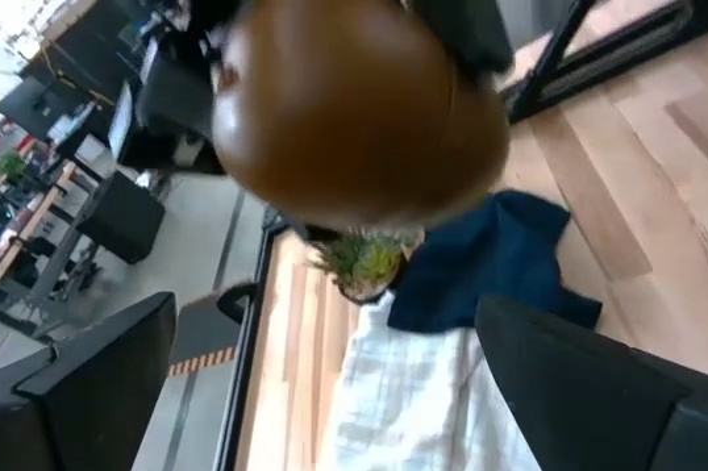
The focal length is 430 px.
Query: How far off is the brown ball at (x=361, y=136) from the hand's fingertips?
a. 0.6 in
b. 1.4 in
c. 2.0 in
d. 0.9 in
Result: c.
